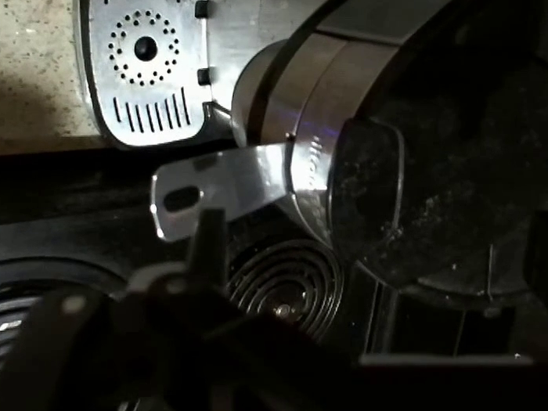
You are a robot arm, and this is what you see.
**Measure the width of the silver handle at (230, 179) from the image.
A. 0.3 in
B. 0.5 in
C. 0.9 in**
C

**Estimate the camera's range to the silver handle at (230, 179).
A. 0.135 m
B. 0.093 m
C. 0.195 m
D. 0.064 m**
C

